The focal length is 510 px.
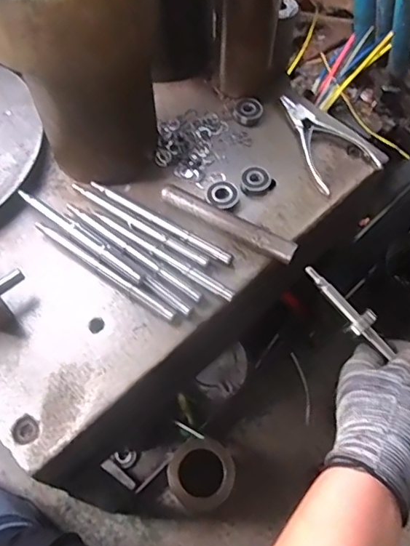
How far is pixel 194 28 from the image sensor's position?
553 mm

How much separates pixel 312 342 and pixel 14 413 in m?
0.56

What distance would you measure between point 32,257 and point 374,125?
1.534 feet

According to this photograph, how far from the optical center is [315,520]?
0.33m

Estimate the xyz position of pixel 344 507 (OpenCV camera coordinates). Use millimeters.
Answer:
(90, 152, 339)

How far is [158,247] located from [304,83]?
0.38m

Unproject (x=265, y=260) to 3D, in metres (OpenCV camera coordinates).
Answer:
(0.057, -0.012, 0.482)

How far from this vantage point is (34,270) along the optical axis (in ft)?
1.59

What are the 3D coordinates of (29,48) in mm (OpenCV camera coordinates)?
(-126, -162, 363)

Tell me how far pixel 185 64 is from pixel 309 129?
0.16 metres

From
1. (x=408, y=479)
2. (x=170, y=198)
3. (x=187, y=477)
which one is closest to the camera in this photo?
(x=408, y=479)

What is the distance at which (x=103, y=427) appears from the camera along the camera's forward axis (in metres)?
0.81

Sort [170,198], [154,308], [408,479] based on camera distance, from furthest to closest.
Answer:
[170,198]
[154,308]
[408,479]

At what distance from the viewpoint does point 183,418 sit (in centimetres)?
81.0

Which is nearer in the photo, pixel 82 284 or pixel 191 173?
pixel 82 284

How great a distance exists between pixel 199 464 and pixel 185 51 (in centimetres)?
51.7

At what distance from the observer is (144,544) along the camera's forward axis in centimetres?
75.9

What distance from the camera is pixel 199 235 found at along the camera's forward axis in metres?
0.50

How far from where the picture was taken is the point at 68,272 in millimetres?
482

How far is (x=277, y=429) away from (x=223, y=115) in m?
0.52

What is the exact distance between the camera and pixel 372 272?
0.91m

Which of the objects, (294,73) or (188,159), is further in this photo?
(294,73)

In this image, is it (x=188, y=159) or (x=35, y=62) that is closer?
(x=35, y=62)
